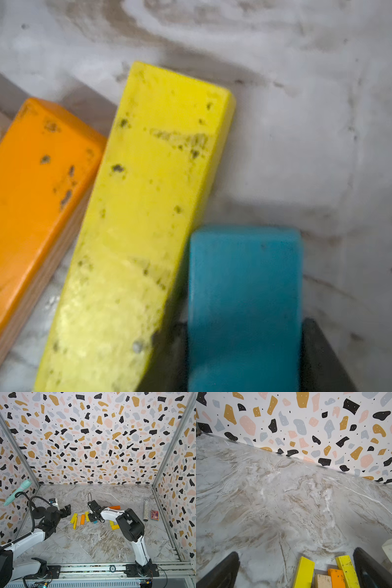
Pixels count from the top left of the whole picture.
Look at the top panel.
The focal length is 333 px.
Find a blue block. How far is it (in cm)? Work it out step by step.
Pixel: (242, 267)
Edge pixels: (186, 337), (301, 338)
Size in pixels = √((301 - 186)² + (338 - 337)²) = 115 px
Physical size ≈ 2.8 cm
Depth = focal length × physical size / size in pixels = 333 × 2.8 / 115 = 8.1 cm
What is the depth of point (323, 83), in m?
0.100
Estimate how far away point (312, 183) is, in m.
0.099
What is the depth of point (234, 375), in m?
0.079
